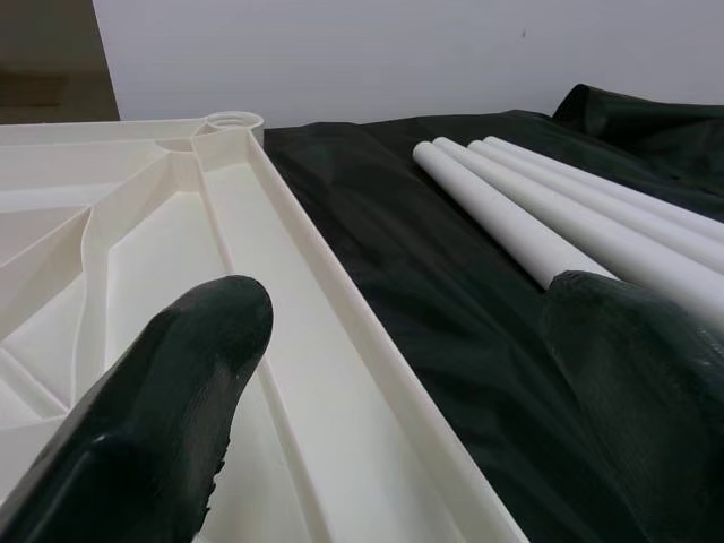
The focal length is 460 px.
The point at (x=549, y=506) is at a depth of 166 millimetres.
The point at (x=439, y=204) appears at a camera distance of 391 millimetres.
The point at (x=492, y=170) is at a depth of 437 millimetres.
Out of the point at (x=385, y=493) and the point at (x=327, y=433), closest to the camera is the point at (x=385, y=493).
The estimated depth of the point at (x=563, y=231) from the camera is 357 millimetres.
